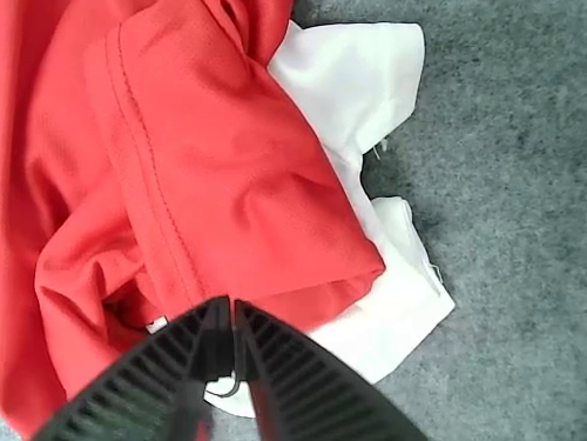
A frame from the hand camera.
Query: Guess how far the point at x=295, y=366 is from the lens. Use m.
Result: 0.105 metres.
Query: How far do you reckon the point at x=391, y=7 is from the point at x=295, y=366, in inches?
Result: 7.2 inches.
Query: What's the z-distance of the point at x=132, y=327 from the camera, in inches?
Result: 9.5 inches.
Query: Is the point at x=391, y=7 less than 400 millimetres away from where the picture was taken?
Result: Yes.
